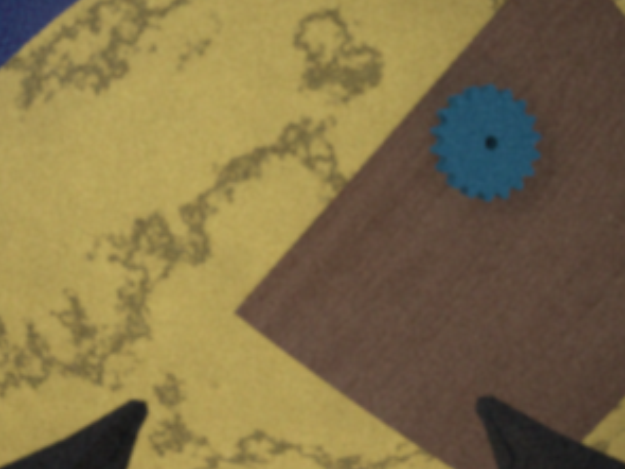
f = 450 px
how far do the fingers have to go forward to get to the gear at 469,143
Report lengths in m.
0.087 m

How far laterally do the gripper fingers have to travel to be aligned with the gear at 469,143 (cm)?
right 6.9 cm

